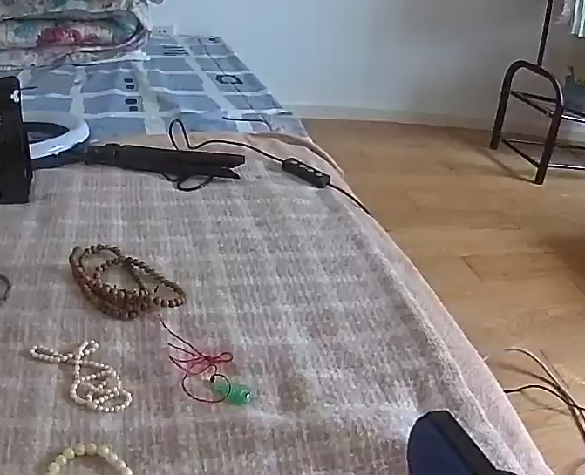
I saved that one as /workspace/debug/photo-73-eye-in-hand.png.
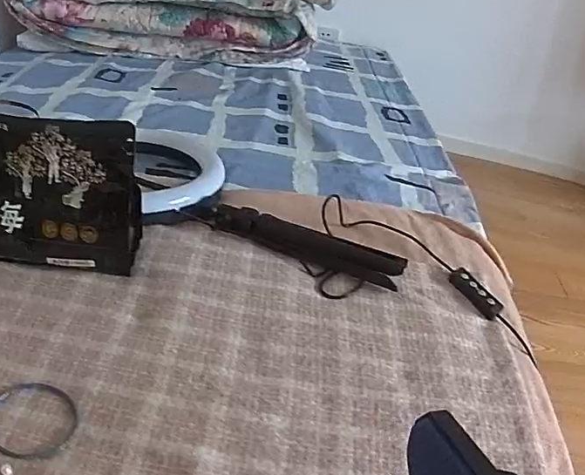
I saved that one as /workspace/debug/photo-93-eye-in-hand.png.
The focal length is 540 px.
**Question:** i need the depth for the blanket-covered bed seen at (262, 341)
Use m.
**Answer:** Around 0.454 m.

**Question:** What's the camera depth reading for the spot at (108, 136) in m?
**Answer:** It's roughly 0.435 m from the lens.

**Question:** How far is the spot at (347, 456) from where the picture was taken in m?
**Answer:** It's roughly 0.365 m from the lens.

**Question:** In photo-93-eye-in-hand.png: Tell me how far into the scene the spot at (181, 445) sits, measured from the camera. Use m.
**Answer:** The spot at (181, 445) sits about 0.348 m away.

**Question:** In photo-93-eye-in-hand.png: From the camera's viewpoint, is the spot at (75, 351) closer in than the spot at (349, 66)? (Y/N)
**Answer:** Y

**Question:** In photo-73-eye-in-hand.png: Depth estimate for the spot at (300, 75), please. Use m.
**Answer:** I'd estimate 1.932 m.

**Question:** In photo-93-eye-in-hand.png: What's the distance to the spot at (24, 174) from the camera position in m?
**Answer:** Roughly 0.441 m.

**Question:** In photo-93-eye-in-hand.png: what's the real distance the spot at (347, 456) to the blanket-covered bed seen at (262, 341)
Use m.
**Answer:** roughly 0.131 m

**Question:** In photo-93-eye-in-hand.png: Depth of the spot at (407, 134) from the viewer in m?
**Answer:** Close to 0.991 m.

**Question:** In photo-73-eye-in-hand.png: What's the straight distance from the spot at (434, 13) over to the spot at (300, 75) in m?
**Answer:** They're about 0.611 m apart.

